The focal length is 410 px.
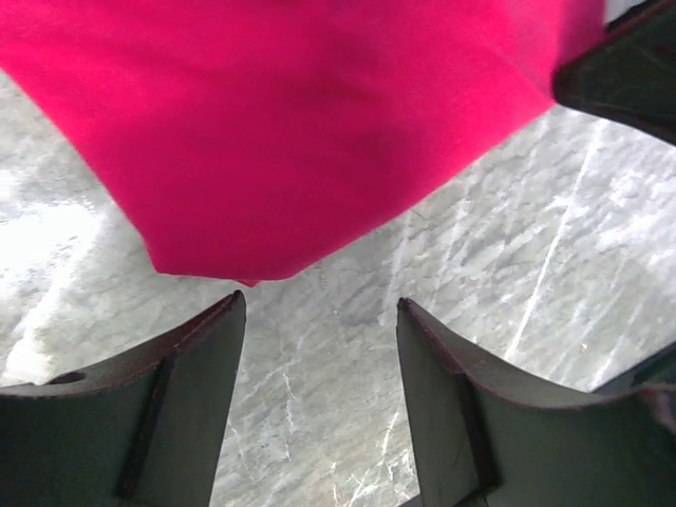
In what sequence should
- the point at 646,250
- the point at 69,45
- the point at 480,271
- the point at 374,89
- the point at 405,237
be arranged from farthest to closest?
the point at 646,250
the point at 480,271
the point at 405,237
the point at 374,89
the point at 69,45

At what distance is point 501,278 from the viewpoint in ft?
0.760

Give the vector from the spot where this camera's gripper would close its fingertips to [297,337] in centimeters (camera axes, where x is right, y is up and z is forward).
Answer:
(-1.2, -2.0, 4.5)

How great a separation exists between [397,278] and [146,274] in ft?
0.363

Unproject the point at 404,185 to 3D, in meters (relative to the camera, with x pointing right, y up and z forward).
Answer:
(0.023, 0.024, 0.141)

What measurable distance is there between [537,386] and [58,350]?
15.9 cm

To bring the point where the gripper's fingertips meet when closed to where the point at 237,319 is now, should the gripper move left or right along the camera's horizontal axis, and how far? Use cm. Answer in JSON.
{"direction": "left", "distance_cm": 2.7}

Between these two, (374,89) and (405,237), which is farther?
(405,237)

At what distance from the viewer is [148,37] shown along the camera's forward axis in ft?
0.342

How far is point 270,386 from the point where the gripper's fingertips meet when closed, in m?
0.075

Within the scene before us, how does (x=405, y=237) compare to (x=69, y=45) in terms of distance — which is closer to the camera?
(x=69, y=45)

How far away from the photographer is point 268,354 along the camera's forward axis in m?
0.192

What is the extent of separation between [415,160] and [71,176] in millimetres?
109

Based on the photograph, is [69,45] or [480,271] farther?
[480,271]

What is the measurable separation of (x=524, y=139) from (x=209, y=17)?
5.73 inches

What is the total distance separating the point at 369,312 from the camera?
20.4cm

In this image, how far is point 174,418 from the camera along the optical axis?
88 mm

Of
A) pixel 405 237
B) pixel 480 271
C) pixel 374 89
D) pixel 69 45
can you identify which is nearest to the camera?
pixel 69 45

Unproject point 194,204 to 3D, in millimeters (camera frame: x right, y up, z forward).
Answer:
(-42, 15, 123)

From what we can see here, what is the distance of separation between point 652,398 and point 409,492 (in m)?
0.333

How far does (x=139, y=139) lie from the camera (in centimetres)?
11.5

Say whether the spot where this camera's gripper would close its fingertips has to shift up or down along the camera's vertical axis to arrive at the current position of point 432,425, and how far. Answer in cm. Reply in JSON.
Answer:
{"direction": "down", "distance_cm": 2.2}

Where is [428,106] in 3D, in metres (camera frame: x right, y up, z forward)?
(0.029, 0.048, 0.132)

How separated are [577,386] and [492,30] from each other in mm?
316

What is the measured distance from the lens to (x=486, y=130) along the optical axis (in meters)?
0.144

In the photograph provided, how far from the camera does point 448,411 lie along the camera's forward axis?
0.269ft

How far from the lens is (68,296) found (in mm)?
143
